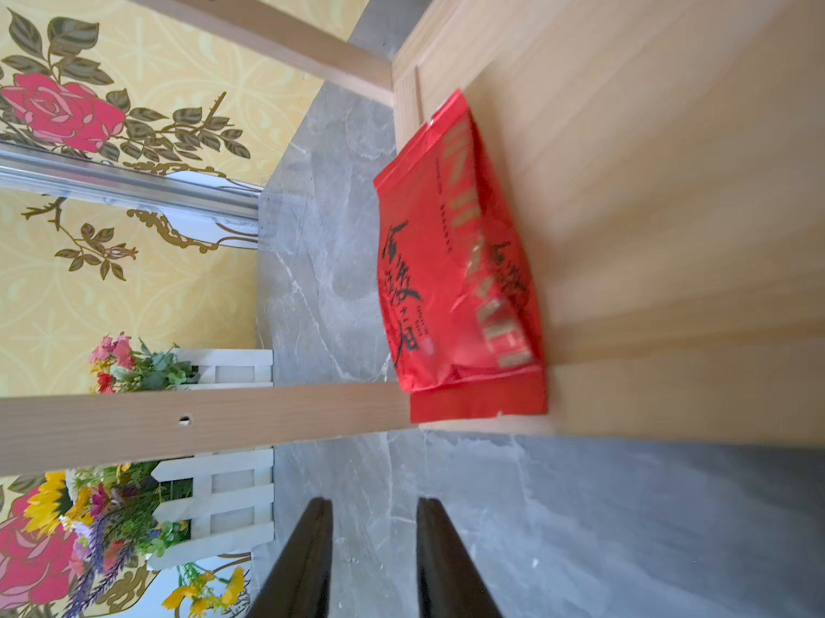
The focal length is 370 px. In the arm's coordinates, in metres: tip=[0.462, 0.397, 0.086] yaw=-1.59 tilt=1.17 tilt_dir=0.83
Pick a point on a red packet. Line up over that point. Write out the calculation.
Red packet: at (455, 281)
Spot straight below the gripper: (556, 481)
Gap right in the picture ≈ -0.001 m
Gap up in the picture ≈ 0.064 m
Picture right, in the arm's axes = (cos(yaw), sin(yaw)) = (cos(-1.59), sin(-1.59)) = (-0.019, -1.000)
Picture up, in the arm's axes = (-sin(yaw), cos(yaw)) = (1.000, -0.019)
Move = gap right · picture right + gap up · picture up = -0.001 · (-0.019, -1.000) + 0.064 · (1.000, -0.019) = (0.064, 0.000) m
Target = tip + move = (0.462, 0.397) + (0.064, 0.000) = (0.526, 0.397) m
Distance to move = √(0.064² + 0.000²) = 0.064 m
Lined up already (within 0.02 m)? 0.064 ≥ 0.02, so no
